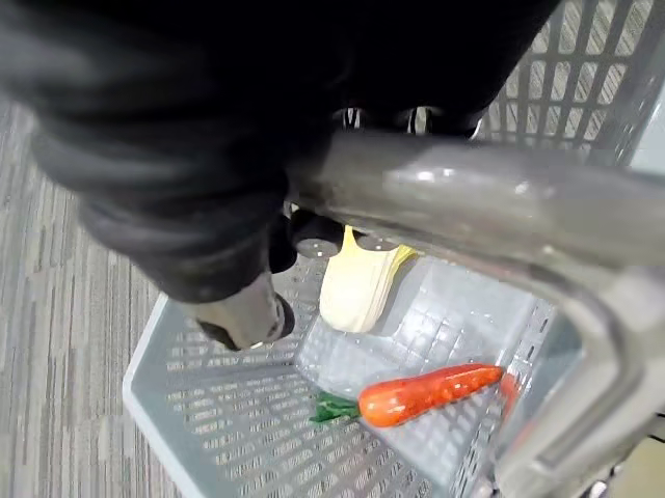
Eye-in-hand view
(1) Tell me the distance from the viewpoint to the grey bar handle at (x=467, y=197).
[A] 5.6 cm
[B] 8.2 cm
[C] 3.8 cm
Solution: [A] 5.6 cm
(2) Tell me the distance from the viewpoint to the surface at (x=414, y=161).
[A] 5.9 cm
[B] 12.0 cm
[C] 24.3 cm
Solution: [A] 5.9 cm
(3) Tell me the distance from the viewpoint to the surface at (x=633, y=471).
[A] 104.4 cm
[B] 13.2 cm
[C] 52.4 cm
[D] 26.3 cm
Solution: [B] 13.2 cm
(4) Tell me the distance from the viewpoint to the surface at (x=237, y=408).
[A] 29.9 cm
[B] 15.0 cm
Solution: [A] 29.9 cm
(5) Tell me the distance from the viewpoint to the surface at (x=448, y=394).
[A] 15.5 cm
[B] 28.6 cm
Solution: [B] 28.6 cm
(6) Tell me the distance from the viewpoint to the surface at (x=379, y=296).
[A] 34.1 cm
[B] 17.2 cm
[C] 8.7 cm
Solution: [A] 34.1 cm
